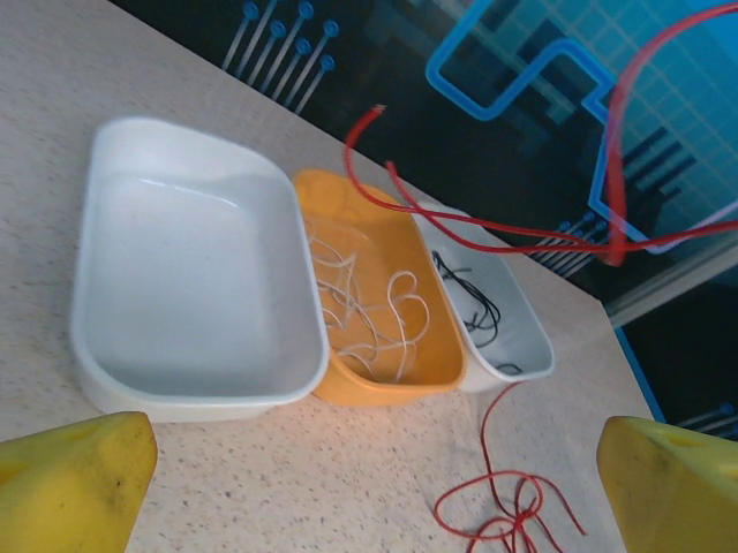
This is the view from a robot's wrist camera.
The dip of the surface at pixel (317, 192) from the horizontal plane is 83°.
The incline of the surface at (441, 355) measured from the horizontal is 84°.
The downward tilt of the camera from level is 37°.
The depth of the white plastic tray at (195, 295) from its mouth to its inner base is 6 cm.
